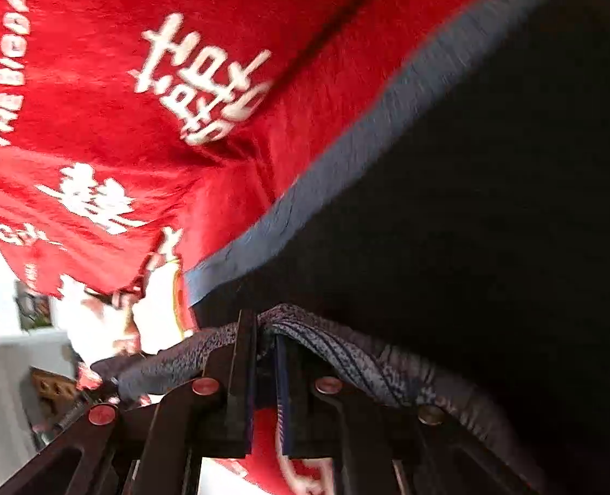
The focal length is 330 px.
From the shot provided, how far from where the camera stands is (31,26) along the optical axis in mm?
199

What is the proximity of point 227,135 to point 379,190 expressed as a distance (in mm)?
228

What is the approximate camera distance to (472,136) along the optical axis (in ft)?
0.467

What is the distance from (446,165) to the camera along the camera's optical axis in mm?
156

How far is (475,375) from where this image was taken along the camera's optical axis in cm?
14.7

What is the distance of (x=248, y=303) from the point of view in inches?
13.70

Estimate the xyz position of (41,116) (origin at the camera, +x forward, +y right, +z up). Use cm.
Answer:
(30.9, -33.6, 16.9)

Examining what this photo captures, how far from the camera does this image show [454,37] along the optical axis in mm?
140

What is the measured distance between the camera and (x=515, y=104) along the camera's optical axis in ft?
0.400

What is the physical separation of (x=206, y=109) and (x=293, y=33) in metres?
0.135

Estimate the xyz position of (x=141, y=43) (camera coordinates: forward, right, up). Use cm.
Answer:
(23.8, -14.5, 18.8)

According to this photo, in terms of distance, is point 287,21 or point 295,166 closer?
point 287,21

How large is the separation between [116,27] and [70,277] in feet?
3.495

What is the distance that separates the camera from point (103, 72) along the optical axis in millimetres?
273

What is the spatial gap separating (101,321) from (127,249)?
1.804ft

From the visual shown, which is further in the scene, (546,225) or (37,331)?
(37,331)

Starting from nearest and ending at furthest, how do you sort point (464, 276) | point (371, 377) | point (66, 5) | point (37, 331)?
point (371, 377) → point (464, 276) → point (66, 5) → point (37, 331)

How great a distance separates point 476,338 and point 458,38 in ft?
0.501

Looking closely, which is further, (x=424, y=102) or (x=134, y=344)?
(x=134, y=344)

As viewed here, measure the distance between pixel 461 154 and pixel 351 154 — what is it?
81 millimetres

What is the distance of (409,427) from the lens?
6.6 centimetres

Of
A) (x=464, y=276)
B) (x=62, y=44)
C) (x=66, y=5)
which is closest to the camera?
(x=464, y=276)

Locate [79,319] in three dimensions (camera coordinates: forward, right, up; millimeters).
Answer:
(1031, -832, -284)
